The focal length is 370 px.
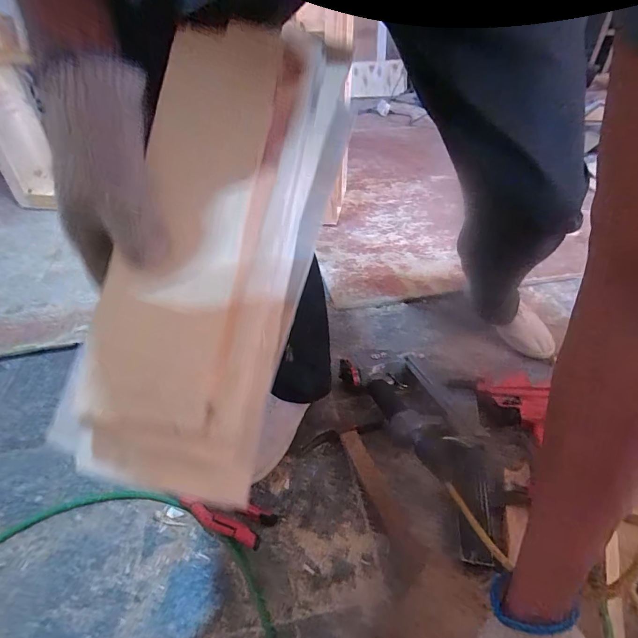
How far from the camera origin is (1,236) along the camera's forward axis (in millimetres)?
1031

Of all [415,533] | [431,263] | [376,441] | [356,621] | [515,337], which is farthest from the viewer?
[431,263]

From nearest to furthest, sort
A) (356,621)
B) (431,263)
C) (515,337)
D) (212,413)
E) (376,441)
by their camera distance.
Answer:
(212,413)
(356,621)
(376,441)
(515,337)
(431,263)

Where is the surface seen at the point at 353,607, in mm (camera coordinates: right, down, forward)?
(41, 340, 442)

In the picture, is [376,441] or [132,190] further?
[376,441]

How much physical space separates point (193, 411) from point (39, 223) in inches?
46.86

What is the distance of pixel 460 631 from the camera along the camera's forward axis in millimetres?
404

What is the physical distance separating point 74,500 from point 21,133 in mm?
1045

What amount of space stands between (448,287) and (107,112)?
2.705 ft

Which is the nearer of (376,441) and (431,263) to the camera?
(376,441)

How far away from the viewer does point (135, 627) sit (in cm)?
43.3

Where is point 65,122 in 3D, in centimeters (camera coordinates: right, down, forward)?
(-15.7, -12.1, 23.1)

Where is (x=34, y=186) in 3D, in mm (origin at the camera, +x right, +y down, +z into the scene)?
(-842, -392, 1109)

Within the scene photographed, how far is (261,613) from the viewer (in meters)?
0.441

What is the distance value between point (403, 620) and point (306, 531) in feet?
0.498

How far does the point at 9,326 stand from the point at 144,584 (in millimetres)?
619

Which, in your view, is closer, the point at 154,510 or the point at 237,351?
the point at 237,351

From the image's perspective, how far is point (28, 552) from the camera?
1.617 feet

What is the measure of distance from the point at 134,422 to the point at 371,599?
1.276 feet

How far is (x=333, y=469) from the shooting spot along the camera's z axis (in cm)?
58.1

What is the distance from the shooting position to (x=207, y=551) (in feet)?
1.611

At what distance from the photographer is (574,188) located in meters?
0.420

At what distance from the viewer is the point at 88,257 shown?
25.8cm
